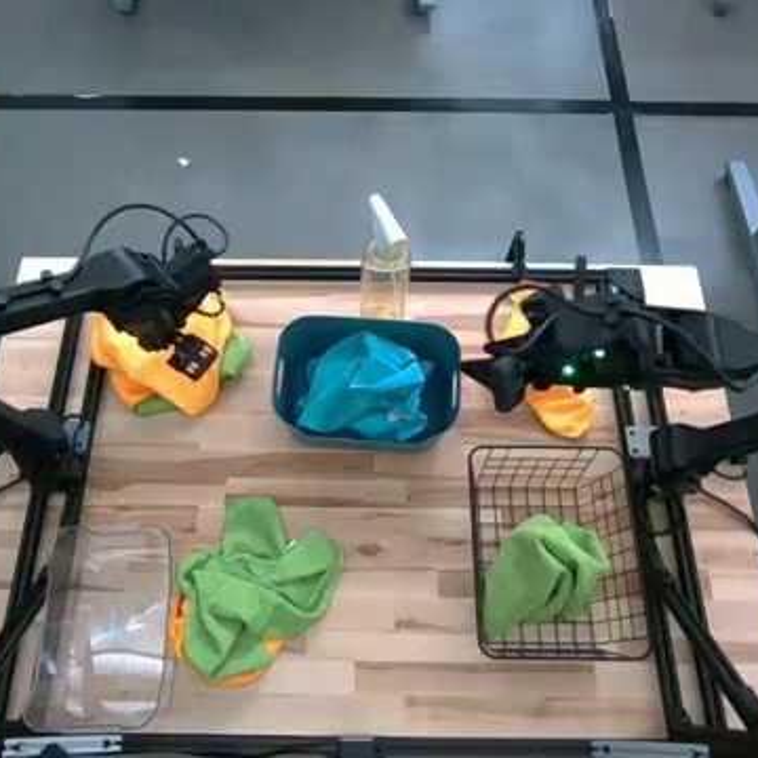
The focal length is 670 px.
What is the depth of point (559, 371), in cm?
72.9
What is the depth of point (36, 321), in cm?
73.6
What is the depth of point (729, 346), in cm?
64.4
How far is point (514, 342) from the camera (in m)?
0.821
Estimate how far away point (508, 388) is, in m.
0.703
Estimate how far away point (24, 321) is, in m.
0.723
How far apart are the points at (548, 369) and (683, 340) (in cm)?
13.8
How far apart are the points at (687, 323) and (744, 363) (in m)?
0.063
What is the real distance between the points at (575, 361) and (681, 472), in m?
0.310
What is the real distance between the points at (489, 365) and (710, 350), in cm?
20.8
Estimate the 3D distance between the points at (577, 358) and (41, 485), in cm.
73.8
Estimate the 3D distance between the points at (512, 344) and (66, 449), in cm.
62.3
